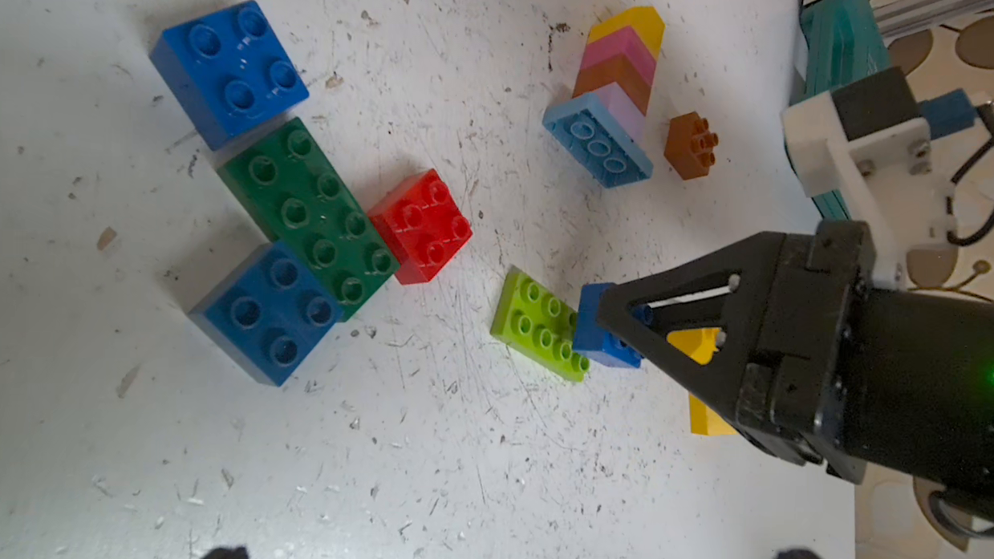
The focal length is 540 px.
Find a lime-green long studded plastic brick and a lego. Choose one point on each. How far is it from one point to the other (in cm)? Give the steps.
Lime-green long studded plastic brick: pixel (533, 319), depth ~ 26.1 cm
Lego: pixel (223, 65), depth ~ 16.3 cm
Gap across the image ~ 12.7 cm
Depth gap = 26.1 - 16.3 = 9.8 cm
Straight-line distance = sqrt(gap across the image**2 + depth gap**2) = sqrt(12.7**2 + 9.8**2) = 16.0 cm
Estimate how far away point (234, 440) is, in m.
0.175
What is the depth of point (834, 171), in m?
0.211
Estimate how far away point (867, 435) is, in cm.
17.2
